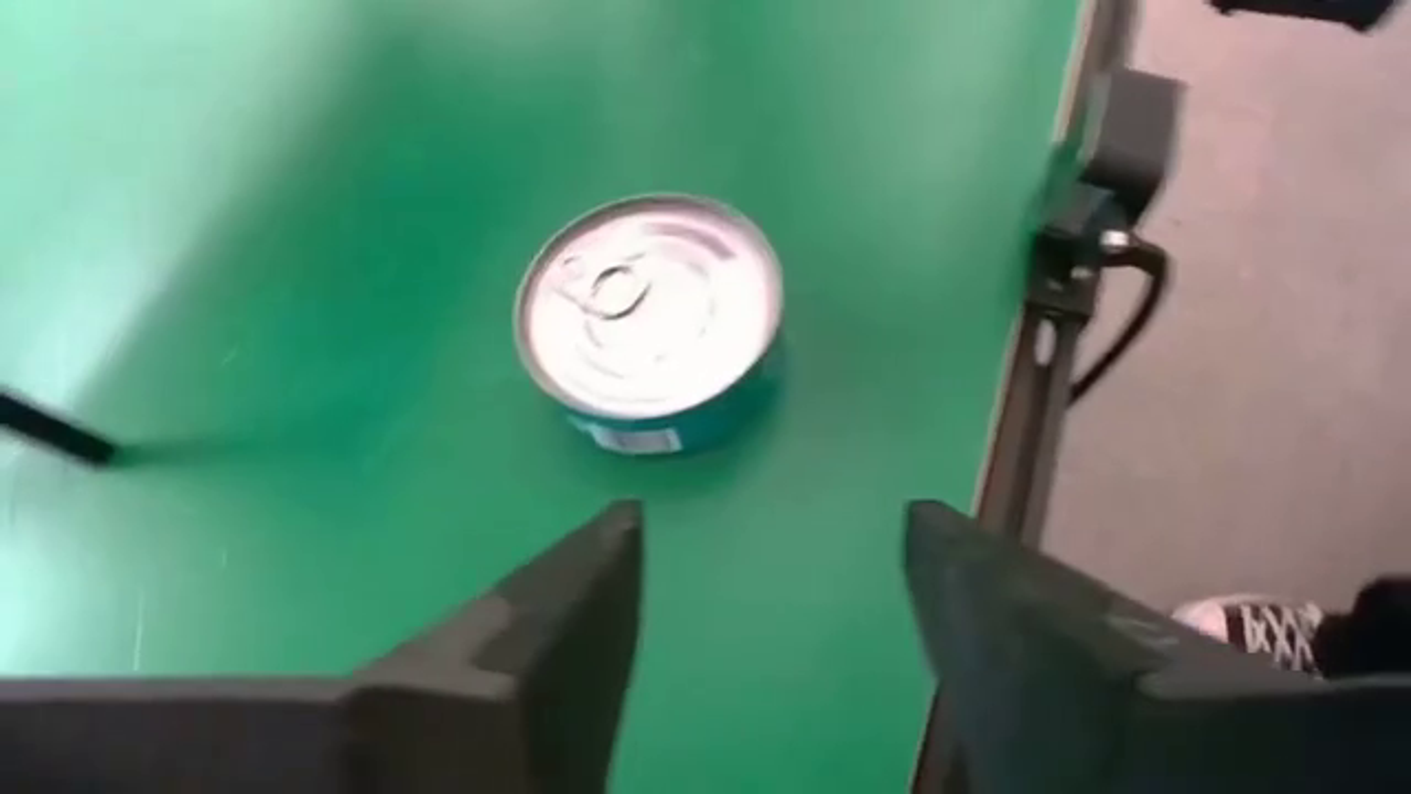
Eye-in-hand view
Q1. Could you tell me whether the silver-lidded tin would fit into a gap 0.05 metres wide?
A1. No

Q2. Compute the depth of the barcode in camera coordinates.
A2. 0.22 metres

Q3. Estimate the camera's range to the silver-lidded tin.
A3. 0.22 metres

